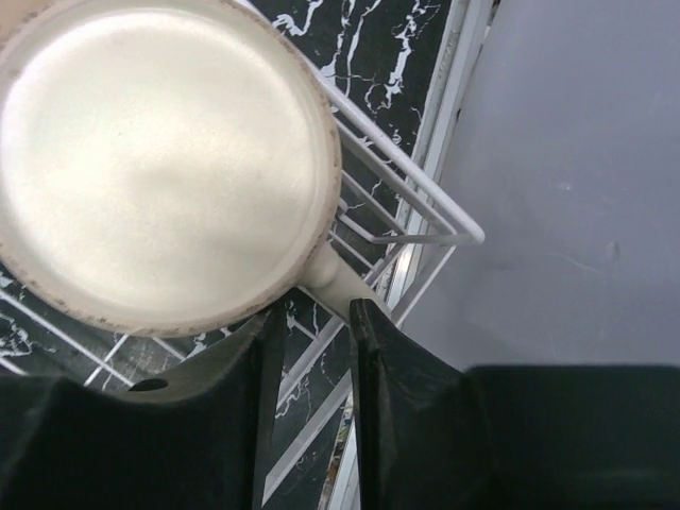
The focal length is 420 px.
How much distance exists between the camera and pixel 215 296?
122 millimetres

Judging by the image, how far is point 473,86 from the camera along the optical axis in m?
0.336

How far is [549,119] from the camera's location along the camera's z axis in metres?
0.239

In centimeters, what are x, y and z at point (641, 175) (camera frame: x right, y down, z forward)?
(12.5, -3.5, 17.2)

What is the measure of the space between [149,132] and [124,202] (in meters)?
0.021

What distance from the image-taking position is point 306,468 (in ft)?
0.959

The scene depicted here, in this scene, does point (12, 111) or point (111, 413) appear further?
point (12, 111)

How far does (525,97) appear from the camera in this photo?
10.58 inches

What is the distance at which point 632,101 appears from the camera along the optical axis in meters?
0.188

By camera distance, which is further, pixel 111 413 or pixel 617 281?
pixel 617 281

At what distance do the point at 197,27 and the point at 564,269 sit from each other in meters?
0.179

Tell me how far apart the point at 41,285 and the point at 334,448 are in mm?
237

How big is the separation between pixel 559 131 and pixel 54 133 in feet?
0.761

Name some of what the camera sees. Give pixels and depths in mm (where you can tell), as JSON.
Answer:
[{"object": "rack wires", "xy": [445, 228]}, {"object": "cream cup", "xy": [159, 159], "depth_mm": 117}]

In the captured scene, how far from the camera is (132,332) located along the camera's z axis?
0.119 metres

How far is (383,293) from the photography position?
0.305 meters

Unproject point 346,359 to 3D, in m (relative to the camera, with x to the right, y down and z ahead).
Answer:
(0.004, 0.071, 0.295)

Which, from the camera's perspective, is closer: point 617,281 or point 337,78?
point 617,281
